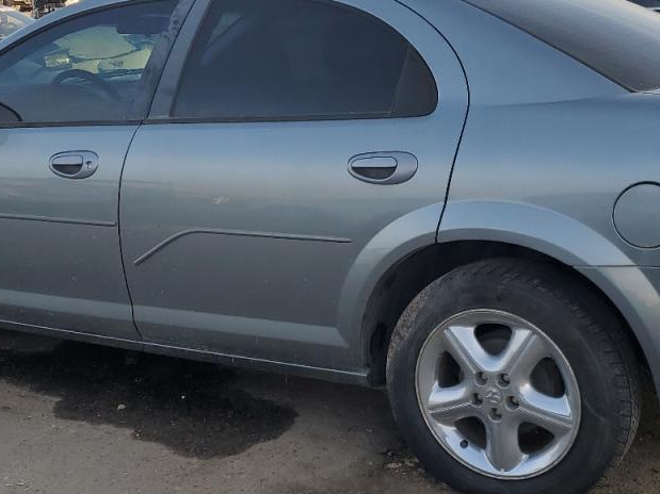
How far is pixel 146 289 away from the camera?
3904 millimetres

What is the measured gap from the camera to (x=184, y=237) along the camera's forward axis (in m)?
3.74

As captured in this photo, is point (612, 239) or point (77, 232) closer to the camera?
point (612, 239)

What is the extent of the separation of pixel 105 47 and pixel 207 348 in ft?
4.04

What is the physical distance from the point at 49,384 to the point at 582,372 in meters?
2.44

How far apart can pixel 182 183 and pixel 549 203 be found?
1303mm

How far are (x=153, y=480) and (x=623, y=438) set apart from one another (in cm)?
155

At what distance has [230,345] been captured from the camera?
3.80 meters

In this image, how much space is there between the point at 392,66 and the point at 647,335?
1157 mm

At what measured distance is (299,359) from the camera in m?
3.67

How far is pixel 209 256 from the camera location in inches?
146

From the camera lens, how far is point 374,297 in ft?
11.2

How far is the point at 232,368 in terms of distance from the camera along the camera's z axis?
183 inches

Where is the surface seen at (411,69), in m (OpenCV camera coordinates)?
(0.25, -0.55, 3.40)

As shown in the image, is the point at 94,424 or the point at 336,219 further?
the point at 94,424

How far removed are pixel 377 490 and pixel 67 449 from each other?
118 centimetres

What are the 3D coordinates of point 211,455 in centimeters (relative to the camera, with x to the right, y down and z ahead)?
(-41, 73, 384)

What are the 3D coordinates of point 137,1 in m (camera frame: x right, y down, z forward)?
(-0.71, -0.91, 4.06)

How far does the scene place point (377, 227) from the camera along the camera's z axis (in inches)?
131

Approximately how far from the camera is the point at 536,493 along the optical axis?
3237 mm

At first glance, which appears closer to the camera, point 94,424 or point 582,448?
point 582,448
